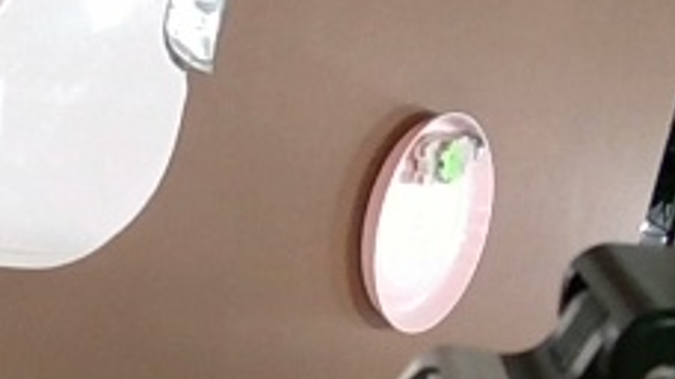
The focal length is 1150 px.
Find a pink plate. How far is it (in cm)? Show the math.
Location: (427, 211)
Endpoints: (403, 330), (451, 113)
Span in pixels = sqrt((451 - 403)**2 + (330 - 113)**2) = 222 px
Real span ~ 17.7 cm
Distance from the camera = focal length * real span / span in pixels = 1150 * 17.7 / 222 = 91.7 cm
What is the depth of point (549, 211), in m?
1.145
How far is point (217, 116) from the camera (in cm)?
70.6
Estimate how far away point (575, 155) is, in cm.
116.7
